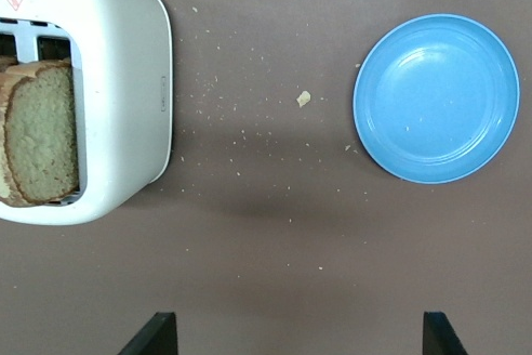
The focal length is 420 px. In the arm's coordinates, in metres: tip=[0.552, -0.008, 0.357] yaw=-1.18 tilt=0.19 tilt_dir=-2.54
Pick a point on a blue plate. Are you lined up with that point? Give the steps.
Blue plate: pixel (436, 93)
Going straight down, the gripper lands at: (306, 132)
Gap right in the picture ≈ 0.156 m
Gap up in the picture ≈ 0.044 m
Picture right, in the arm's axes = (cos(yaw), sin(yaw)) = (cos(-1.18), sin(-1.18)) = (0.381, -0.925)
Picture up, in the arm's axes = (-sin(yaw), cos(yaw)) = (0.925, 0.381)
Move = gap right * picture right + gap up * picture up = 0.156 * (0.381, -0.925) + 0.044 * (0.925, 0.381) = (0.100, -0.128) m
New position = tip + move = (0.552, -0.008) + (0.100, -0.128) = (0.652, -0.136) m
Distance to move = sqrt(0.100^2 + (-0.128)^2) = 0.162 m
Lined up (within 0.02 m)? 0.162 >= 0.02, so no
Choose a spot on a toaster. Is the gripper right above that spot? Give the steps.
Toaster: pixel (47, 5)
Going straight down, the gripper lands at: (306, 132)
Gap right in the picture ≈ -0.192 m
Gap up in the picture ≈ 0.138 m
Picture right, in the arm's axes = (cos(yaw), sin(yaw)) = (cos(-1.18), sin(-1.18)) = (0.381, -0.925)
Picture up, in the arm's axes = (-sin(yaw), cos(yaw)) = (0.925, 0.381)
Move = gap right * picture right + gap up * picture up = -0.192 * (0.381, -0.925) + 0.138 * (0.925, 0.381) = (0.054, 0.230) m
New position = tip + move = (0.552, -0.008) + (0.054, 0.230) = (0.606, 0.222) m
Distance to move = sqrt(0.054^2 + 0.230^2) = 0.236 m
Lined up (within 0.02 m)? 0.236 >= 0.02, so no
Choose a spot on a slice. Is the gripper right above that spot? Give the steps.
Slice: pixel (27, 133)
Going straight down, the gripper lands at: (306, 132)
Gap right in the picture ≈ -0.198 m
Gap up in the picture ≈ 0.048 m
Picture right, in the arm's axes = (cos(yaw), sin(yaw)) = (cos(-1.18), sin(-1.18)) = (0.381, -0.925)
Picture up, in the arm's axes = (-sin(yaw), cos(yaw)) = (0.925, 0.381)
Move = gap right * picture right + gap up * picture up = -0.198 * (0.381, -0.925) + 0.048 * (0.925, 0.381) = (-0.031, 0.201) m
New position = tip + move = (0.552, -0.008) + (-0.031, 0.201) = (0.521, 0.193) m
Distance to move = sqrt((-0.031)^2 + 0.201^2) = 0.203 m
Lined up (within 0.02 m)? 0.203 >= 0.02, so no
